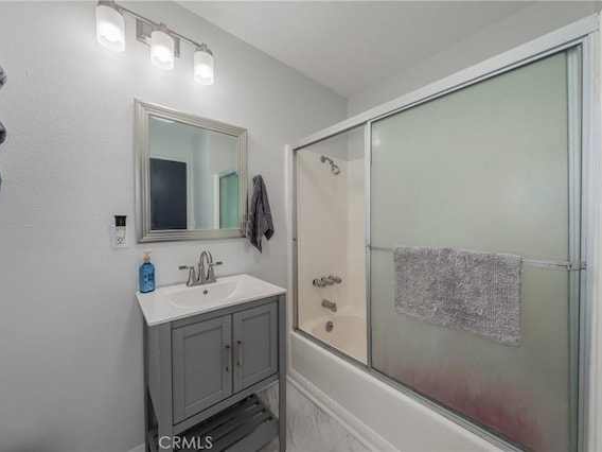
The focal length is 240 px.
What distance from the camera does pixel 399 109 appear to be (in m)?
1.25

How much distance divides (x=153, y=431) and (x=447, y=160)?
79.2 inches

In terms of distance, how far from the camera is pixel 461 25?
1571mm

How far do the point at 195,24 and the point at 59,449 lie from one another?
2252mm

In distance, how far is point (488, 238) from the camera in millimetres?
1029

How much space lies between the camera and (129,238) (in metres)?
1.20

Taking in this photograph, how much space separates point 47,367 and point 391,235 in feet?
5.59

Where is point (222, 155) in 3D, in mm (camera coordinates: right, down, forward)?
(-506, -448, 1533)

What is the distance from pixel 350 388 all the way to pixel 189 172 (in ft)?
5.13

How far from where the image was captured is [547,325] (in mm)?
900

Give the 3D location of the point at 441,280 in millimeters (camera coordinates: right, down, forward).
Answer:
(645, 252, 1135)

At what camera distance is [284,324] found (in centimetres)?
131

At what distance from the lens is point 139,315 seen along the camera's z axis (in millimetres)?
1241

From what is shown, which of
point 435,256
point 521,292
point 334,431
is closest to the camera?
point 521,292

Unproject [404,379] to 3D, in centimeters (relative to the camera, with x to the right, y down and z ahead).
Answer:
(53, 79, 126)

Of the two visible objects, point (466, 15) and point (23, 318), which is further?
point (466, 15)

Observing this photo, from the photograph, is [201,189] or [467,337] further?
[201,189]

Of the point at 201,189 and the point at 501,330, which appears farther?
the point at 201,189

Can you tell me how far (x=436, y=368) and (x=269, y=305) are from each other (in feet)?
2.81

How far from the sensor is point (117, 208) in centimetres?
117

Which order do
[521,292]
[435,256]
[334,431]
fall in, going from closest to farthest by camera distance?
[521,292] < [435,256] < [334,431]

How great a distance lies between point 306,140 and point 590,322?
1.61 m

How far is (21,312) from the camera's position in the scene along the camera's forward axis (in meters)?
0.97
